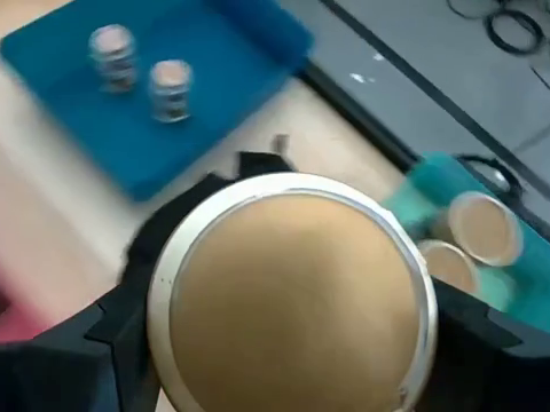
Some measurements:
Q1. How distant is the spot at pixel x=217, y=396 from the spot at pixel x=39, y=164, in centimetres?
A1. approx 36 centimetres

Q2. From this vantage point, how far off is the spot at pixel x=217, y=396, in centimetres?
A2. Roughly 7 centimetres from the viewpoint.

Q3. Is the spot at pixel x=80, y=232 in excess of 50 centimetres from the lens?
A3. no

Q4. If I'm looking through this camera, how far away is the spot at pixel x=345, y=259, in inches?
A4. Looks like 3 inches.

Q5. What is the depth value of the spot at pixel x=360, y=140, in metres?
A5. The spot at pixel x=360, y=140 sits about 0.44 metres away.

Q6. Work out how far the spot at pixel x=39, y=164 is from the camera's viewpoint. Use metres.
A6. Roughly 0.34 metres.

